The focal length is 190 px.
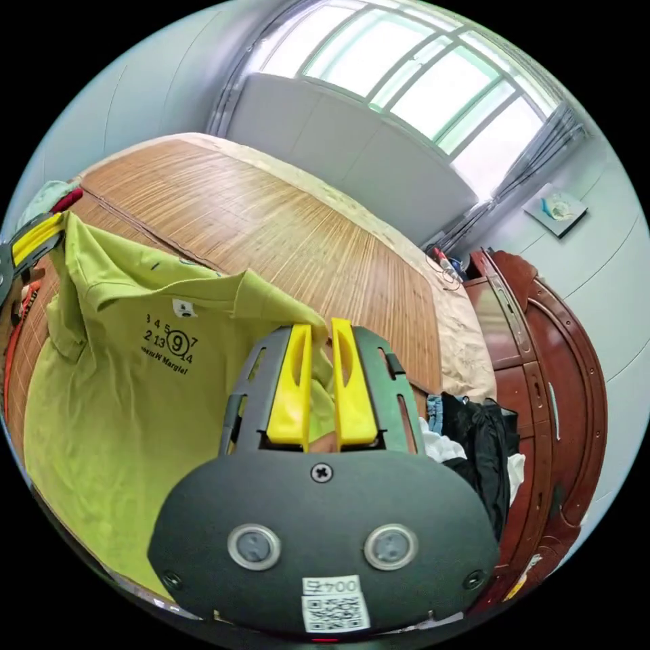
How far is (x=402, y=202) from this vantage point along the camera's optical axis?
51.60 inches

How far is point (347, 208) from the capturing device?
32.48 inches

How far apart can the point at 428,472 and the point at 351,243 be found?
730 mm

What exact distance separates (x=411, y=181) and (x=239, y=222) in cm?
147.8

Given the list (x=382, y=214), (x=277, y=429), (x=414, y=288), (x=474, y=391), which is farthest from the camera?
(x=382, y=214)

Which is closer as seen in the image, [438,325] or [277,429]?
[277,429]

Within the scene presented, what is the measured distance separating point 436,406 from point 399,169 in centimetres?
164.5

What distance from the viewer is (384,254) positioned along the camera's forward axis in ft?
2.513

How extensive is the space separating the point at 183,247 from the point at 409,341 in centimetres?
67.3

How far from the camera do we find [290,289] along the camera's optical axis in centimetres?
43.0

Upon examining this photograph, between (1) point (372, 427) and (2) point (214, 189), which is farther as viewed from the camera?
(2) point (214, 189)

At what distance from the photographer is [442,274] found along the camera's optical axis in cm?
101.5

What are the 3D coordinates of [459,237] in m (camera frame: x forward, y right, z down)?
(1.352, 1.221, -0.845)

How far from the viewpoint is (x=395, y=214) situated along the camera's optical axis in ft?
4.600

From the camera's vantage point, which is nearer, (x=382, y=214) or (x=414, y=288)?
(x=414, y=288)

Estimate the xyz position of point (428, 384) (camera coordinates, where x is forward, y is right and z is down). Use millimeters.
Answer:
(515, 315, 166)

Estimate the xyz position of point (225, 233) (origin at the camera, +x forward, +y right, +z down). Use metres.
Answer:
(0.416, -0.262, -0.254)

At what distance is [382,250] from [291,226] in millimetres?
429

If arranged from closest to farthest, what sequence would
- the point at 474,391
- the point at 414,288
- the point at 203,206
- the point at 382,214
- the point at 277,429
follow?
the point at 277,429
the point at 203,206
the point at 474,391
the point at 414,288
the point at 382,214

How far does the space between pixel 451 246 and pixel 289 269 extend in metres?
1.675

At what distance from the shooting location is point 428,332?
2.119 feet

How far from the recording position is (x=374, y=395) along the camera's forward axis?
0.073m

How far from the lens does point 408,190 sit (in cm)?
122.1
